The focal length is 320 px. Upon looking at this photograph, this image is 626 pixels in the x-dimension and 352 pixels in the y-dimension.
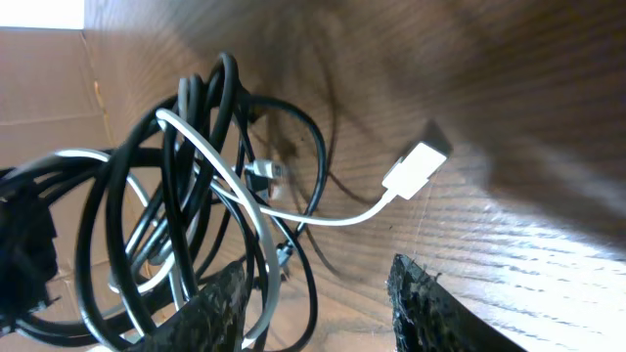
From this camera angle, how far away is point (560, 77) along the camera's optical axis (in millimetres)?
85

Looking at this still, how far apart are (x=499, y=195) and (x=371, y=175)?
5.5 centimetres

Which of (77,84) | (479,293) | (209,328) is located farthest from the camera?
(77,84)

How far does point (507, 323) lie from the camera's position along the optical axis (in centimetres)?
11.3

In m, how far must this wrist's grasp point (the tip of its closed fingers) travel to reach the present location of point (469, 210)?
0.07

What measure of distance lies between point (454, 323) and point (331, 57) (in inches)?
4.88

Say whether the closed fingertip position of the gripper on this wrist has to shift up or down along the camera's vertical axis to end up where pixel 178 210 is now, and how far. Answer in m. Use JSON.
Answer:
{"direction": "up", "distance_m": 0.022}

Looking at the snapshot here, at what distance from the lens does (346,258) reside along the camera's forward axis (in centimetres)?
17.6

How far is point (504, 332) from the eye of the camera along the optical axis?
0.12 meters

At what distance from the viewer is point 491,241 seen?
0.363 ft

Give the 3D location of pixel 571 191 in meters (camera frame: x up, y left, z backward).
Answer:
(-0.005, -0.074, -0.089)

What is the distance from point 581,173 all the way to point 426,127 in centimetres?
4.8

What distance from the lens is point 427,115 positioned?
0.12 metres

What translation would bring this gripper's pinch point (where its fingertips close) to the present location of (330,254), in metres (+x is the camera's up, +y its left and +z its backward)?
(-0.013, -0.012, -0.093)

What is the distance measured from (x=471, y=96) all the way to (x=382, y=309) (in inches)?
4.46

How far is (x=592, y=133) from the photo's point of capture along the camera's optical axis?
8.2 centimetres

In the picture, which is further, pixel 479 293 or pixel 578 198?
pixel 479 293

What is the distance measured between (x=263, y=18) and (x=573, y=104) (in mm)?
157

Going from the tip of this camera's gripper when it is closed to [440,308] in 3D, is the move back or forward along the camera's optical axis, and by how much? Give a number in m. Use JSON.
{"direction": "back", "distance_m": 0.031}

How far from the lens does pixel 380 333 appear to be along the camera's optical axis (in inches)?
6.68

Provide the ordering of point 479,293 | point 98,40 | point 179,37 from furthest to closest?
1. point 98,40
2. point 179,37
3. point 479,293

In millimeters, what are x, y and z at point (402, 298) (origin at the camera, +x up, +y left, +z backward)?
(-32, -24, -81)

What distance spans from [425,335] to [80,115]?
38.42 inches

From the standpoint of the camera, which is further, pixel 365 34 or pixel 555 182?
pixel 365 34

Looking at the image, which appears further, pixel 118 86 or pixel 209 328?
pixel 118 86

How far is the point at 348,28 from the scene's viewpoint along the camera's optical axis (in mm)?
137

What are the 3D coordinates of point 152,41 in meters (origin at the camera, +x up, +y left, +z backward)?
(0.154, 0.184, -0.366)
